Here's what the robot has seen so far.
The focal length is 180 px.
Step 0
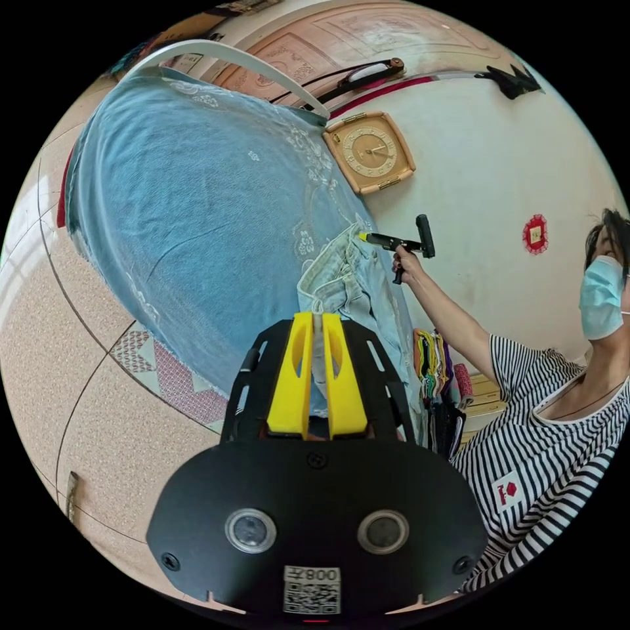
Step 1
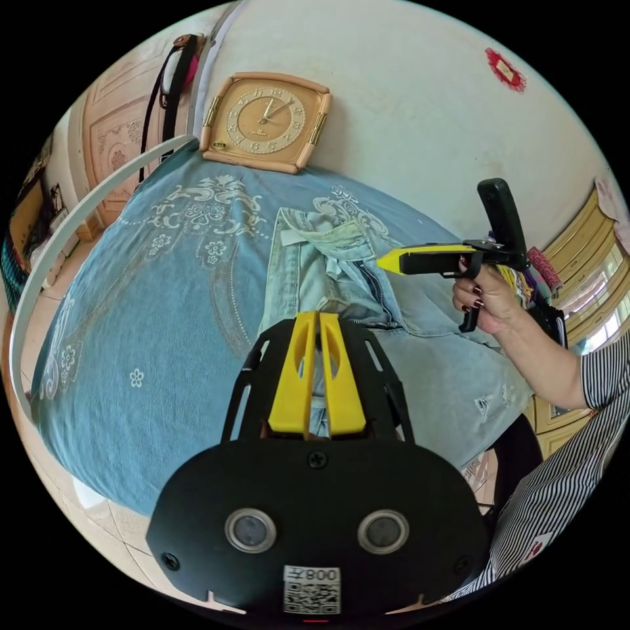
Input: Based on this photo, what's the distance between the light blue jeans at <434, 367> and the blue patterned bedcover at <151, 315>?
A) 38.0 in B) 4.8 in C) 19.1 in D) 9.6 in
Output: C
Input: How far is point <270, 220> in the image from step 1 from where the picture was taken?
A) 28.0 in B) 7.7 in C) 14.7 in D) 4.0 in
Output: C
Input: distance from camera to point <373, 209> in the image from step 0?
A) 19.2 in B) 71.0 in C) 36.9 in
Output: C
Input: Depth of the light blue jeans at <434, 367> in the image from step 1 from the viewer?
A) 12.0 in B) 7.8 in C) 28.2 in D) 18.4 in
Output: A
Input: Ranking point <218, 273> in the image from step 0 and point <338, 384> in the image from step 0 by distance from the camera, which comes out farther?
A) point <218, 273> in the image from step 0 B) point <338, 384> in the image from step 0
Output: A
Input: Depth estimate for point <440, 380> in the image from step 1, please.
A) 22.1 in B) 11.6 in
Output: B
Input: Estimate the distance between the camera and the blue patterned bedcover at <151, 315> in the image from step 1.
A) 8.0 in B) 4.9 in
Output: A
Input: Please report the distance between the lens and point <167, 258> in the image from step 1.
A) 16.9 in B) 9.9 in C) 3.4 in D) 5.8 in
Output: B
